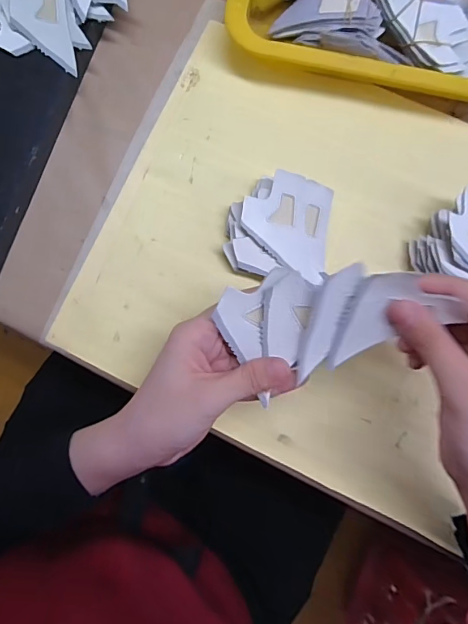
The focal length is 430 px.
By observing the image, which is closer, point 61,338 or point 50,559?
point 50,559

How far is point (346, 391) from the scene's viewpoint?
0.373 metres

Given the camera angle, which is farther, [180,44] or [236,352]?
[180,44]

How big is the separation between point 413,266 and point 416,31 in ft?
0.619

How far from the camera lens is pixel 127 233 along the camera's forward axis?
0.343 metres

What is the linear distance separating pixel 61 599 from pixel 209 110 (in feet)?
1.166

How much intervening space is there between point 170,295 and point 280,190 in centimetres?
12.1

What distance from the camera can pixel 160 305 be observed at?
35.3 centimetres

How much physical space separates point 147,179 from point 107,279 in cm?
9.0

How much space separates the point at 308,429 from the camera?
14.51 inches

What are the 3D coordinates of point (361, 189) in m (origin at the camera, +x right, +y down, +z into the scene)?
(0.106, -0.107, 0.372)

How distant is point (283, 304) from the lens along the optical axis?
280 mm

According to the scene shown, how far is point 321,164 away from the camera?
1.199ft

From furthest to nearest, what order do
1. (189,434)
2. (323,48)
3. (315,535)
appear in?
(315,535), (323,48), (189,434)

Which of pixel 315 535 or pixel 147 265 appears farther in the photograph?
pixel 315 535

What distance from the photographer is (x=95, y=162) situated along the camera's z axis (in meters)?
0.335

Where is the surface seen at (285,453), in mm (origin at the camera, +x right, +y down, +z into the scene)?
(34, 99, 364)

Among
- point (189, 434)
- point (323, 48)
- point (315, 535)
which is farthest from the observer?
point (315, 535)

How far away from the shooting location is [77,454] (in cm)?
29.3

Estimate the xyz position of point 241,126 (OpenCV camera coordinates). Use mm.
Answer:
(7, -161, 353)

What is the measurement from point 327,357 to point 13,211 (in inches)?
10.01

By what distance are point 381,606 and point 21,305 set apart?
26.07 inches

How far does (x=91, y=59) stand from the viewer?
1.081 ft
